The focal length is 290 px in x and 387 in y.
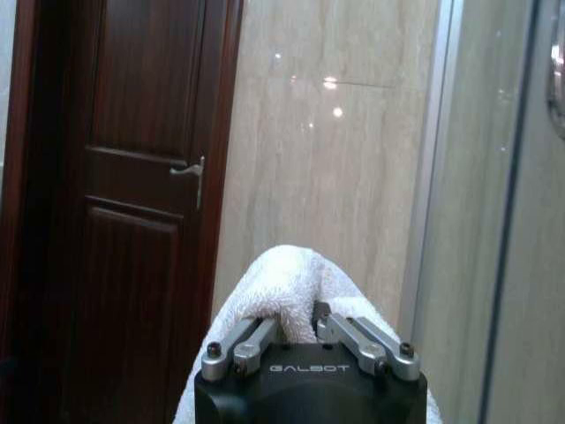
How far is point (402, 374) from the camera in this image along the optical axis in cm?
12.2

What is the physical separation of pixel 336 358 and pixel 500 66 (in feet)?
2.576

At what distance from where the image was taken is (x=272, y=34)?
812mm

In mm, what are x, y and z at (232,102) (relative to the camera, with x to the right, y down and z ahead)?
(-156, -244, 827)

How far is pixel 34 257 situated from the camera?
3.493ft

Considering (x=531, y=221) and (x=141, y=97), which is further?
(x=141, y=97)

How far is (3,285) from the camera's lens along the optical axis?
1013 mm

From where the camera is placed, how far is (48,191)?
3.538 feet

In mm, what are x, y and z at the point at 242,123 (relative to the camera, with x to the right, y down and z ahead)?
(-129, -201, 830)

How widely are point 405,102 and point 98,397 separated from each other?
1.289 meters

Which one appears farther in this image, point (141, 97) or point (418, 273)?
point (141, 97)

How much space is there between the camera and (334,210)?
30.18 inches

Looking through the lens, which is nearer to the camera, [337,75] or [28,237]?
[337,75]

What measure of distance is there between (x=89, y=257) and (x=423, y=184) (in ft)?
3.772

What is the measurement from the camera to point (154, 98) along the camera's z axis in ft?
3.332

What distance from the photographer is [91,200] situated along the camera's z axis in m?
1.075

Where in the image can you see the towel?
[282,288]

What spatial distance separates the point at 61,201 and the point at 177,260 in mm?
529
